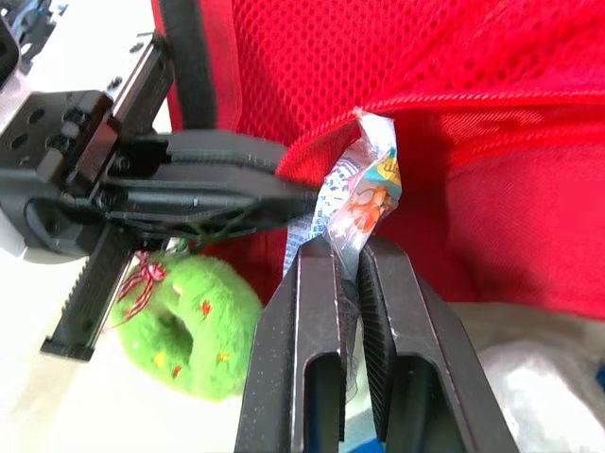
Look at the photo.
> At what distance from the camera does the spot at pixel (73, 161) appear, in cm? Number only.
10.2
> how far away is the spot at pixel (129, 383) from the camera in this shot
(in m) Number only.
0.155
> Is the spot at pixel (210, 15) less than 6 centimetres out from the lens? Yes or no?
no
